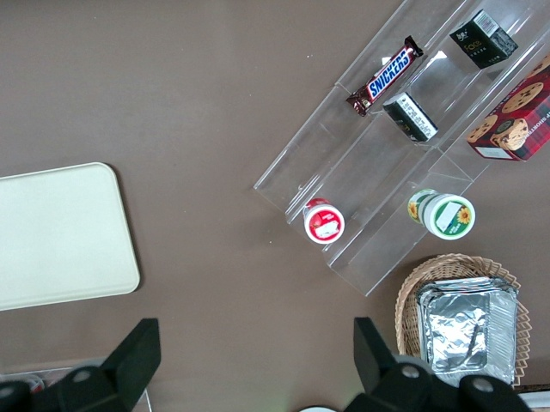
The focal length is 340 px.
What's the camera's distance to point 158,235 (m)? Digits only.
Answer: 0.624
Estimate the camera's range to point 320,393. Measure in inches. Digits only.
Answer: 26.7
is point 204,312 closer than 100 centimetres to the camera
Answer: yes
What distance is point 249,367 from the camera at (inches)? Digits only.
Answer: 26.4
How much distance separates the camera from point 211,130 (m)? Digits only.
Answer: 0.586
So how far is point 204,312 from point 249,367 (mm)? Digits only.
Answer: 145
